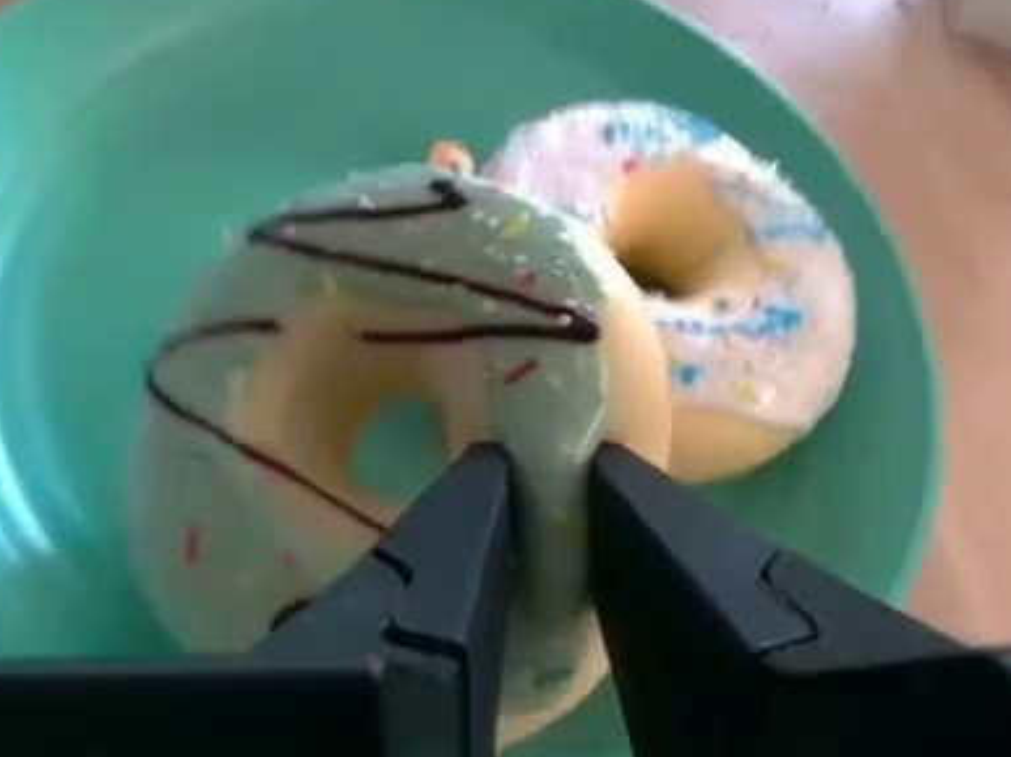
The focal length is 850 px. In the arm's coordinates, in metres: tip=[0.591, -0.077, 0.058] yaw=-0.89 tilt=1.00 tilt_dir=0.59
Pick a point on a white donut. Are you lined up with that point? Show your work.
White donut: at (711, 317)
Where the gripper would land, going straight down: (558, 476)
Offset right in the image: about 0.031 m
Offset up in the image: about 0.038 m
Image right, in the arm's axes = (cos(yaw), sin(yaw)) = (cos(-0.89), sin(-0.89)) = (0.629, -0.777)
Image up, in the arm's axes = (-sin(yaw), cos(yaw)) = (0.777, 0.629)
Move = offset right * image right + offset up * image up = 0.031 * (0.629, -0.777) + 0.038 * (0.777, 0.629) = (0.049, 0.000) m
Goal = tip + move = (0.591, -0.077) + (0.049, 0.000) = (0.640, -0.077) m
Distance to move = sqrt(0.049^2 + 0.000^2) = 0.049 m
Lined up (within 0.02 m)? 0.049 >= 0.02, so no
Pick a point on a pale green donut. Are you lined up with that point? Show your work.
Pale green donut: at (372, 421)
Where the gripper would land, going straight down: (558, 476)
Offset right in the image: about -0.024 m
Offset up in the image: about 0.010 m
Image right, in the arm's axes = (cos(yaw), sin(yaw)) = (cos(-0.89), sin(-0.89)) = (0.629, -0.777)
Image up, in the arm's axes = (-sin(yaw), cos(yaw)) = (0.777, 0.629)
Move = offset right * image right + offset up * image up = -0.024 * (0.629, -0.777) + 0.010 * (0.777, 0.629) = (-0.007, 0.025) m
Goal = tip + move = (0.591, -0.077) + (-0.007, 0.025) = (0.584, -0.052) m
Distance to move = sqrt((-0.007)^2 + 0.025^2) = 0.026 m
Lined up (within 0.02 m)? 0.026 >= 0.02, so no
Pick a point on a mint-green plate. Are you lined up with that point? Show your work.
Mint-green plate: at (19, 202)
Where the gripper would land, going straight down: (558, 476)
Offset right in the image: about -0.096 m
Offset up in the image: about 0.067 m
Image right, in the arm's axes = (cos(yaw), sin(yaw)) = (cos(-0.89), sin(-0.89)) = (0.629, -0.777)
Image up, in the arm's axes = (-sin(yaw), cos(yaw)) = (0.777, 0.629)
Move = offset right * image right + offset up * image up = -0.096 * (0.629, -0.777) + 0.067 * (0.777, 0.629) = (-0.008, 0.117) m
Goal = tip + move = (0.591, -0.077) + (-0.008, 0.117) = (0.583, 0.040) m
Distance to move = sqrt((-0.008)^2 + 0.117^2) = 0.117 m
Lined up (within 0.02 m)? 0.117 >= 0.02, so no
